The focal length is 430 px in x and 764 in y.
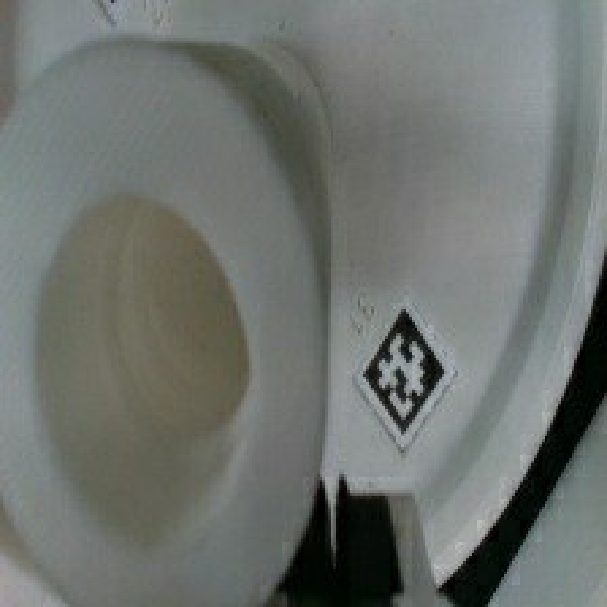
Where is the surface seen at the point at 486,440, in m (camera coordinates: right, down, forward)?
(0.064, 0.029, 0.154)

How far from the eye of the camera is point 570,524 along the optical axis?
0.145 m

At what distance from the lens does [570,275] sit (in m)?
0.139

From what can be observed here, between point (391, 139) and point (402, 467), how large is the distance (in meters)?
0.068

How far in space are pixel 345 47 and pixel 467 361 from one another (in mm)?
73

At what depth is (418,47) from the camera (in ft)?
0.420

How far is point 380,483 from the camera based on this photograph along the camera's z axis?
0.161 metres

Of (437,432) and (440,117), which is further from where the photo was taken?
(437,432)

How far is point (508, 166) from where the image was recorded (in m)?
0.133

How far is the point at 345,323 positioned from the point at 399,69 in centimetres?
5.0

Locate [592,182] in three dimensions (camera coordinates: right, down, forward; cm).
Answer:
(8.7, -2.0, 13.2)

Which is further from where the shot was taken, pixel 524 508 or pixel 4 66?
pixel 524 508

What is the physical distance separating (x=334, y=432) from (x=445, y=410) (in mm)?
40

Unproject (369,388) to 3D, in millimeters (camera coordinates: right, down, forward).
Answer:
(22, 18, 153)

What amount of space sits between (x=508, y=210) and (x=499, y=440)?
0.157 feet

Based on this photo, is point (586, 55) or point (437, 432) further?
point (437, 432)

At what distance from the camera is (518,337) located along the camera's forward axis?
0.145 metres

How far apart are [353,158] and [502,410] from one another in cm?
7.3

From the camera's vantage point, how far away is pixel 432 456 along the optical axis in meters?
0.157

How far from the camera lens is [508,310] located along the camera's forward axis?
0.469 feet

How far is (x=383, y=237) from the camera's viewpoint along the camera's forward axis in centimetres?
14.1
